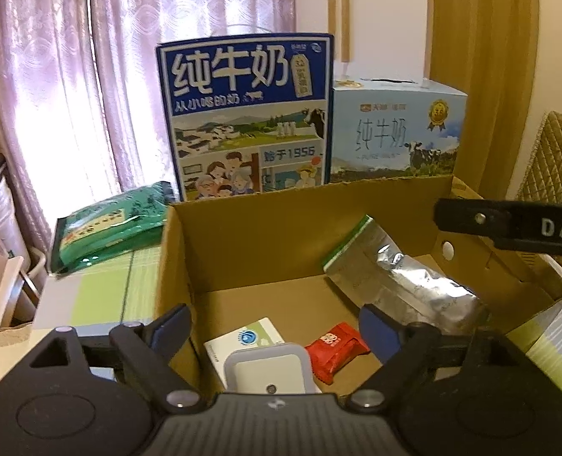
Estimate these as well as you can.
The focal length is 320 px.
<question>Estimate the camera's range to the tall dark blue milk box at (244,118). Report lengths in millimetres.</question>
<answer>Depth: 386 mm.</answer>
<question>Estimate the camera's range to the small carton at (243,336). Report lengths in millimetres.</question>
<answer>Depth: 291 mm.</answer>
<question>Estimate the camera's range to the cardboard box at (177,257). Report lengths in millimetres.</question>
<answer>Depth: 262 mm.</answer>
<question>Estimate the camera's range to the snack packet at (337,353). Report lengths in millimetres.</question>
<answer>Depth: 280 mm.</answer>
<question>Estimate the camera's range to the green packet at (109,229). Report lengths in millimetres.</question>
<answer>Depth: 401 mm.</answer>
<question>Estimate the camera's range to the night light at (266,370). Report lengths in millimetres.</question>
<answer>Depth: 208 mm.</answer>
